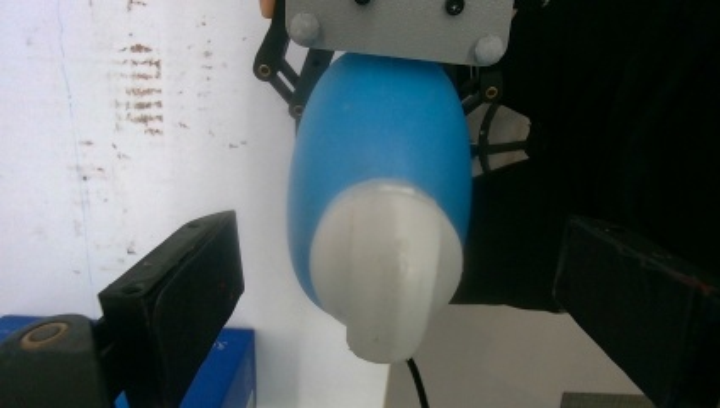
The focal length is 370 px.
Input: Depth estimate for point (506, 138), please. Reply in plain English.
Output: That's 117 centimetres.
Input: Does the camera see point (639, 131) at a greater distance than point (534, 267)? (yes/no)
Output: no
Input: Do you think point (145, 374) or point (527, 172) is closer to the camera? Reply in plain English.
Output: Point (145, 374) is closer to the camera.
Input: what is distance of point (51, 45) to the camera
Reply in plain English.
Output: It's about 30 centimetres away.
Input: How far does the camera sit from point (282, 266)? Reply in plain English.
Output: Its depth is about 37 centimetres.
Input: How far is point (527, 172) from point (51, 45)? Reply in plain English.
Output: It's about 52 centimetres.
